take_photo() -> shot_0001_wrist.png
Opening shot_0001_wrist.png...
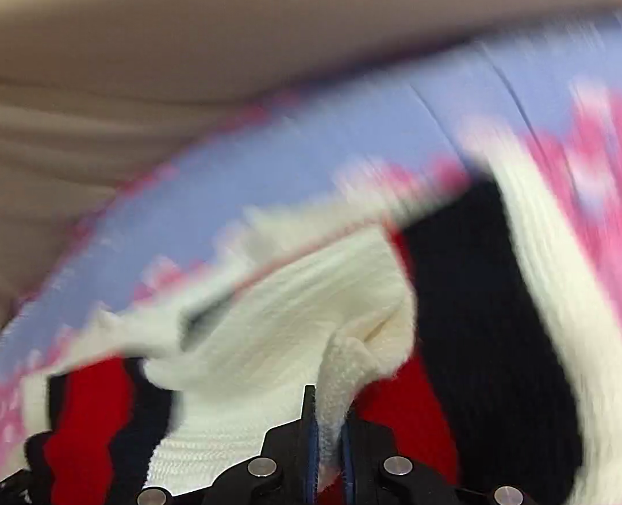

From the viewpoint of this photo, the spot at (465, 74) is 26.0 cm away.
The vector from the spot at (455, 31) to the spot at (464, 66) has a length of 3.8 cm.
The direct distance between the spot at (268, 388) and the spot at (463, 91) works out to 25.5 cm.
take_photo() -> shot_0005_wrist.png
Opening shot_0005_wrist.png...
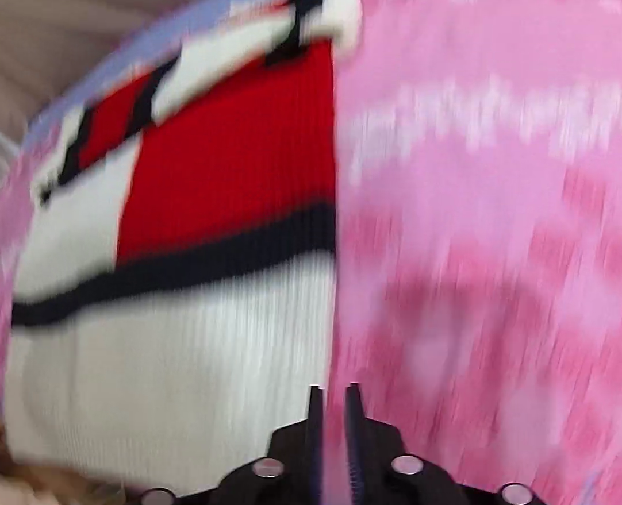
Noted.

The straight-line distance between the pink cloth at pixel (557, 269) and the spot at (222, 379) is 18.5 cm.
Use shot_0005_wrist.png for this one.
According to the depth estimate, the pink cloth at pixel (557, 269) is 13.7 cm from the camera.
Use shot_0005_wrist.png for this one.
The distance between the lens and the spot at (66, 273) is 29.4 cm.
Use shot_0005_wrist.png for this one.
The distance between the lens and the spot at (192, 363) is 19.7 cm.
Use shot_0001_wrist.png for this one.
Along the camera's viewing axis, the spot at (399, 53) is 28.2 cm out.
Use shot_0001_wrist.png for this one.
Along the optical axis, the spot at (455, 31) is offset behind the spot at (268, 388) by 7.1 cm.
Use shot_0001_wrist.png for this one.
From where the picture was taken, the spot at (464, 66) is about 26.9 cm away.
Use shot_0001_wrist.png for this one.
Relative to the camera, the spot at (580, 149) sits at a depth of 16.6 cm.
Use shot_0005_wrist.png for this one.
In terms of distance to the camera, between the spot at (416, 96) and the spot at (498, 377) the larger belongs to the spot at (416, 96).
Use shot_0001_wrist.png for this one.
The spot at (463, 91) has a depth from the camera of 24.4 cm.
